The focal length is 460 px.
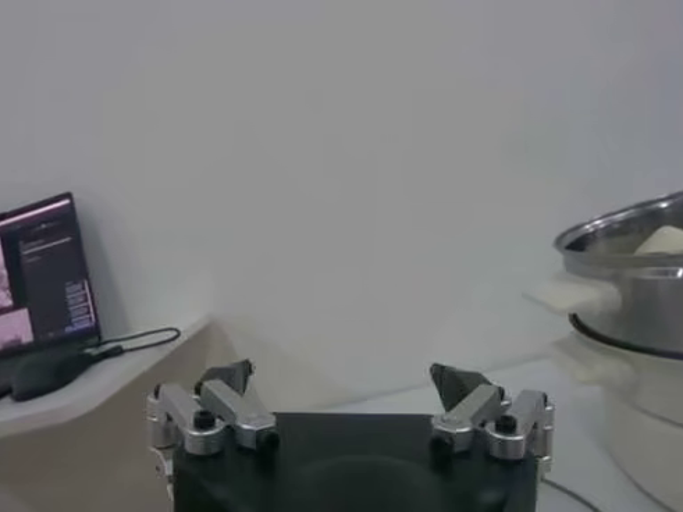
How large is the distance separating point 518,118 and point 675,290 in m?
0.425

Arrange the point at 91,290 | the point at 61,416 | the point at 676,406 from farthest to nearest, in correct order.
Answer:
the point at 91,290, the point at 61,416, the point at 676,406

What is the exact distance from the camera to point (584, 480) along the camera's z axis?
43.3 centimetres

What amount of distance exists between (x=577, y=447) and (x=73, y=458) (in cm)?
82.3

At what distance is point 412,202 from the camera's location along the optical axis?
2.301ft

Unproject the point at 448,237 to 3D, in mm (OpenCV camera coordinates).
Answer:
(162, -28, 703)

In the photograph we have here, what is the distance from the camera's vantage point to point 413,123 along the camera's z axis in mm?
687

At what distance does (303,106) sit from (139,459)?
2.201ft

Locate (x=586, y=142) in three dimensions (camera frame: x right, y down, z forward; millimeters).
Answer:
(350, -162, 664)

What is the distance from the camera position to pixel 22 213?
74.5cm

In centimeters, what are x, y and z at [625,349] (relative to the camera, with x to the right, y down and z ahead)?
(21.6, 7.1, 35.3)

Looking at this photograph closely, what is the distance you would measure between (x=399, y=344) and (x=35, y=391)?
0.493m

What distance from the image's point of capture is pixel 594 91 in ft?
2.146

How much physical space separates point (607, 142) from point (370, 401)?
0.517m

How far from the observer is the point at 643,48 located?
639mm

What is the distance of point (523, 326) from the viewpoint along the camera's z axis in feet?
2.321

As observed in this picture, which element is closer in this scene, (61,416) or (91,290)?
(61,416)

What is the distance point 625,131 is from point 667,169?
0.255ft

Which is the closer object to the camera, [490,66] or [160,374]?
[490,66]

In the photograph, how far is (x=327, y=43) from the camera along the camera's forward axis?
0.685 metres

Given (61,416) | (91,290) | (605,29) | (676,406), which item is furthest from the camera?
(91,290)

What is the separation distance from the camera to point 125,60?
28.25 inches

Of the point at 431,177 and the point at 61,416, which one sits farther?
the point at 431,177
